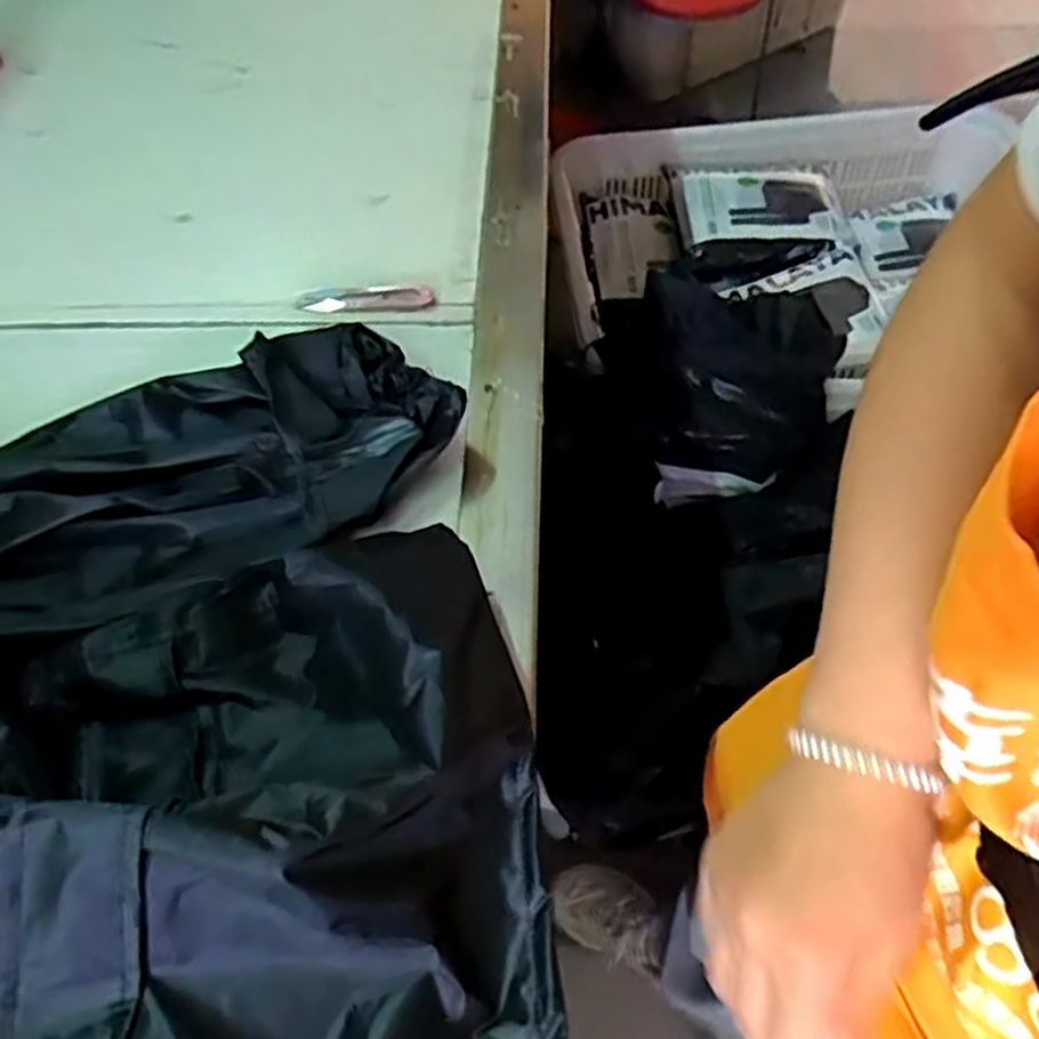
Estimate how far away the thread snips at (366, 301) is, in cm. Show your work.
Edge pixels: (297, 300), (437, 298)
Physical size ≈ 10.6 cm
Size in pixels = √((437 - 297)² + (300 - 298)²) = 140 px
Focal length ≈ 870 px
Distance from the camera = focal length × physical size / size in pixels = 870 × 10.6 / 140 = 65.9 cm
